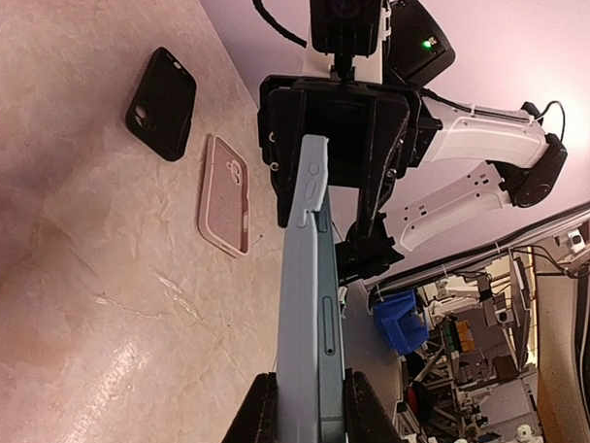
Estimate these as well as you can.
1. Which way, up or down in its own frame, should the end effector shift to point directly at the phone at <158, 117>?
up
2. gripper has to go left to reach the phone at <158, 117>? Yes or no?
yes
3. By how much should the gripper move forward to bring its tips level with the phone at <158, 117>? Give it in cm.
around 27.7 cm
